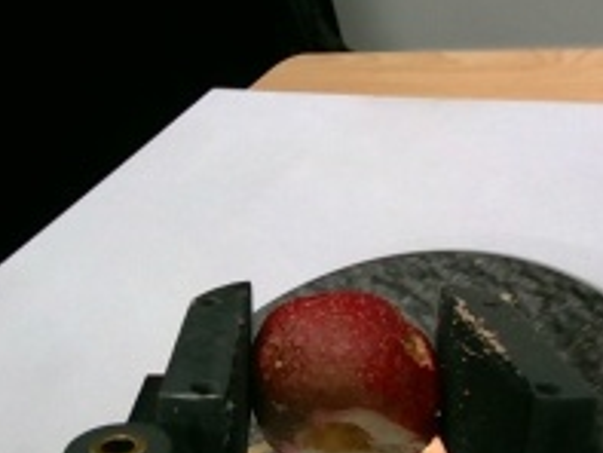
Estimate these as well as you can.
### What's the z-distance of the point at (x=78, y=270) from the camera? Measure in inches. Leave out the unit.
18.7

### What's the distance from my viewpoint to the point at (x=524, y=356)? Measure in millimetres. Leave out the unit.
80

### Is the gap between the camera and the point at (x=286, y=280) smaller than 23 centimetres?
No

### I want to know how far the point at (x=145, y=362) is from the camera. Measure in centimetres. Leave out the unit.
36.1

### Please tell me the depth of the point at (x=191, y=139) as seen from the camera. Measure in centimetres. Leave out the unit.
57.7

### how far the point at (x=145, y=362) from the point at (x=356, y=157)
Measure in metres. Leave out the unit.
0.188

